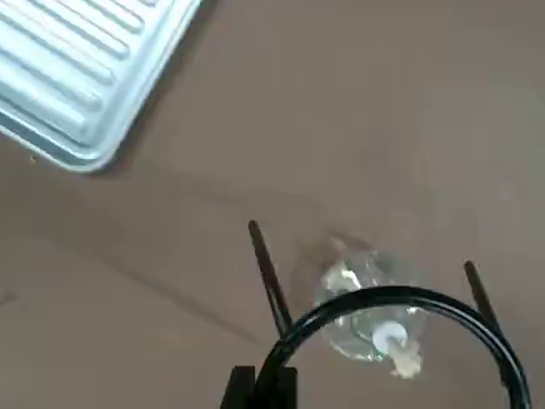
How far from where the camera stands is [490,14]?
1.101 feet

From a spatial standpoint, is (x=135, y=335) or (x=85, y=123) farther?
(x=135, y=335)

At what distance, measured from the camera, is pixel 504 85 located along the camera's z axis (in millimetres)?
343

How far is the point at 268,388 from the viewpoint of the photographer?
0.440ft

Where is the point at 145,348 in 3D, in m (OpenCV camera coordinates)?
(-0.099, 0.112, 0.375)

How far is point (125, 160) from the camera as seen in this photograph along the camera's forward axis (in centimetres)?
35.2

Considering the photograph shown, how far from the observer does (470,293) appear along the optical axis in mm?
367

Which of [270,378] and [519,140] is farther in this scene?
[519,140]

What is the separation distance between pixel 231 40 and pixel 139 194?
0.126 m

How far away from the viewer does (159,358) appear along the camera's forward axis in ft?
1.233

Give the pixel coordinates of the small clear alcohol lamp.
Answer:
[369, 318]

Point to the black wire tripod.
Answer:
(390, 295)

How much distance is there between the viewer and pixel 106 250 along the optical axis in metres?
0.363

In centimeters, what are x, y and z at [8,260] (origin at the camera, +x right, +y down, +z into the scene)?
(-19.6, 4.2, 36.4)

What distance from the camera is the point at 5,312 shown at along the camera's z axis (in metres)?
0.371

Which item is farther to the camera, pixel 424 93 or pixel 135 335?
pixel 135 335

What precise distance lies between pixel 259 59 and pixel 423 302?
0.242 meters

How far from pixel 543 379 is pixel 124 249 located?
350 millimetres

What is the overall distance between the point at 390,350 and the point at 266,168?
157 millimetres
